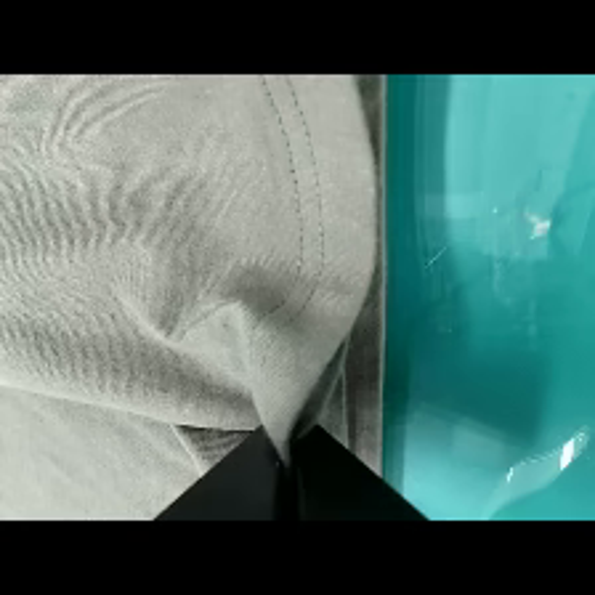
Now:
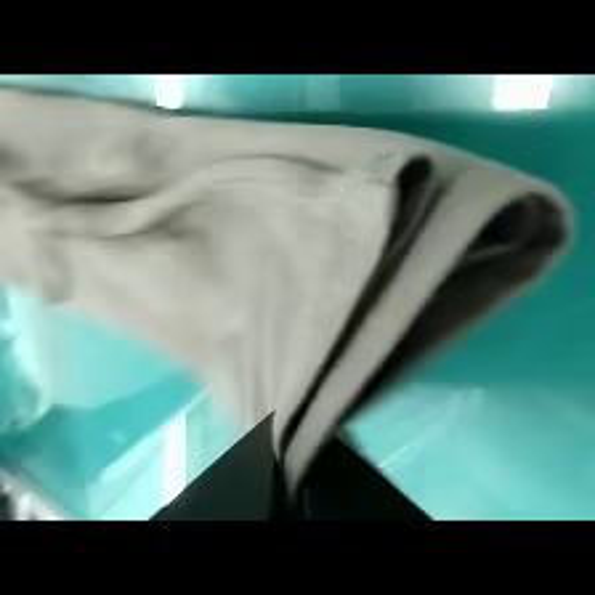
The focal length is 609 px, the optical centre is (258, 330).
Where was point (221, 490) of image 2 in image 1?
on the gripper
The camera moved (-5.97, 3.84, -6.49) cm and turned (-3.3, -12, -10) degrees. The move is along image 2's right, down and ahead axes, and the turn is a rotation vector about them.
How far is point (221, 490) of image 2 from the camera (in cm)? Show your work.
Match in image 1: it moves with the camera, so can't triangulate
Estimated depth ≈ 11.9 cm
